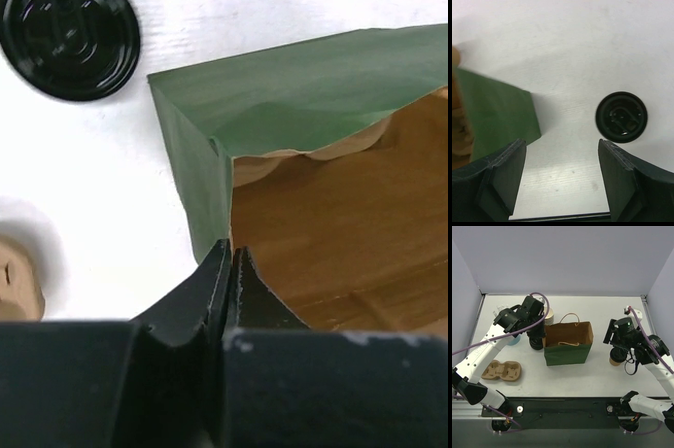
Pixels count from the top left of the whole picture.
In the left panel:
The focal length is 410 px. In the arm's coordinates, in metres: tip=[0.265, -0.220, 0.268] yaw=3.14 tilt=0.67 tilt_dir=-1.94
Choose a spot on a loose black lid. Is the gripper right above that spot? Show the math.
Loose black lid: at (67, 28)
Spot straight below the gripper: (173, 156)
Gap right in the picture ≈ -0.074 m
Gap up in the picture ≈ 0.100 m
Picture right, in the arm's axes = (cos(yaw), sin(yaw)) = (cos(3.14), sin(3.14)) = (-1.000, 0.002)
Picture up, in the arm's axes = (-sin(yaw), cos(yaw)) = (-0.002, -1.000)
Move = gap right × picture right + gap up × picture up = -0.074 × (-1.000, 0.002) + 0.100 × (-0.002, -1.000) = (0.074, -0.100) m
Goal = tip + move = (0.265, -0.220) + (0.074, -0.100) = (0.339, -0.320) m
Length of the move = √(0.074² + (-0.100)²) = 0.124 m
Lined up (within 0.02 m)? 0.124 ≥ 0.02, so no
